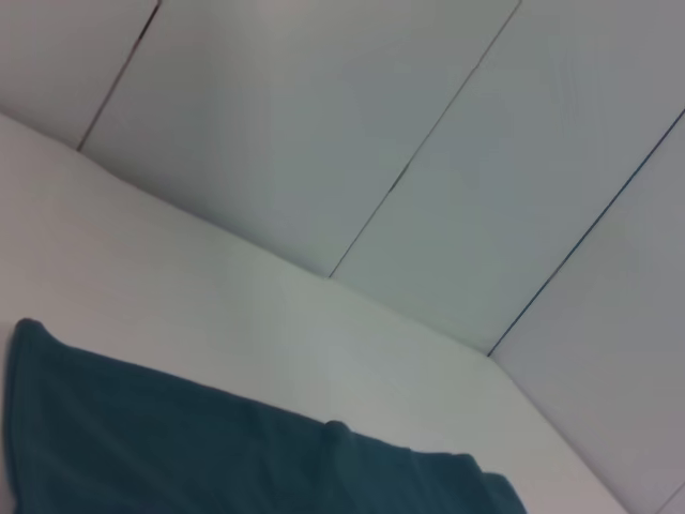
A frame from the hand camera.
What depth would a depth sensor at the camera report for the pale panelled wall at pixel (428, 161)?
37 in.
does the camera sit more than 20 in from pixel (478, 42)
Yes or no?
Yes.
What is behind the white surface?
Pale panels with thin dark seams
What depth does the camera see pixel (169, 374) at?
19 in.
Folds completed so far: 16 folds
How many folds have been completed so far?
16 folds
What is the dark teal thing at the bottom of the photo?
A piece of cloth
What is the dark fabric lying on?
The dark fabric is lying on a plain white surface.
